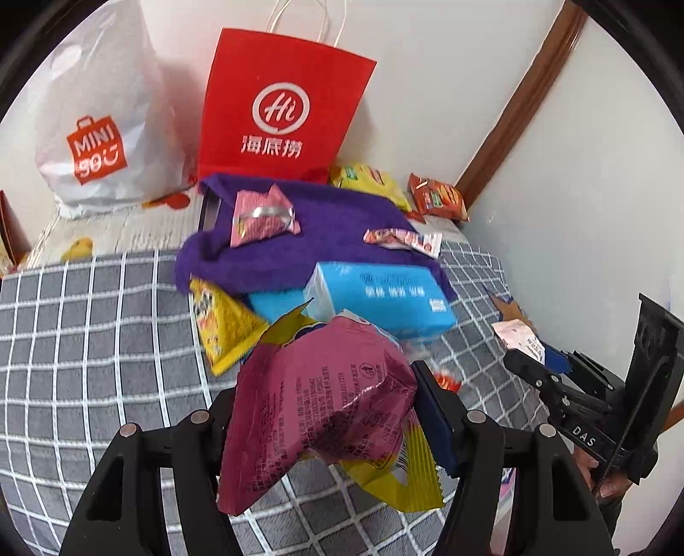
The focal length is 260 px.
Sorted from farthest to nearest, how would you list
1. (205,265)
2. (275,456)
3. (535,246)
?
(535,246) > (205,265) > (275,456)

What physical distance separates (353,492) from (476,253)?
557 millimetres

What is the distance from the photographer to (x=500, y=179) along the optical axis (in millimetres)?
587

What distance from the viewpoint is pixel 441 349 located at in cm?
32.6

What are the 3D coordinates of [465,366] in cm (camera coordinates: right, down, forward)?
(17.6, 9.5, 32.2)

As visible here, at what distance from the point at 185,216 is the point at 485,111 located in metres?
0.73

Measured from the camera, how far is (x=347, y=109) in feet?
1.08

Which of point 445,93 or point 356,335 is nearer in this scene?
point 356,335

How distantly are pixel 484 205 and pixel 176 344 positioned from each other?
0.80 metres

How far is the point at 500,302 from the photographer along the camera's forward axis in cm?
46.0

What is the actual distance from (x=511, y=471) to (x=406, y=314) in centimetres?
27.3

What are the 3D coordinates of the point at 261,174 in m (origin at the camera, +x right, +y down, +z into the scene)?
(-0.123, -0.199, 0.382)

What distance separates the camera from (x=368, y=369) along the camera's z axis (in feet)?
0.29

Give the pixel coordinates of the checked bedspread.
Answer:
(86, 342)

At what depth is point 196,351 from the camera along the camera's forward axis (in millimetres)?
217

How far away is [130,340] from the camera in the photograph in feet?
0.63

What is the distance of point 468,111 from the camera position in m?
0.48

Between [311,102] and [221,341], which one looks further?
[311,102]
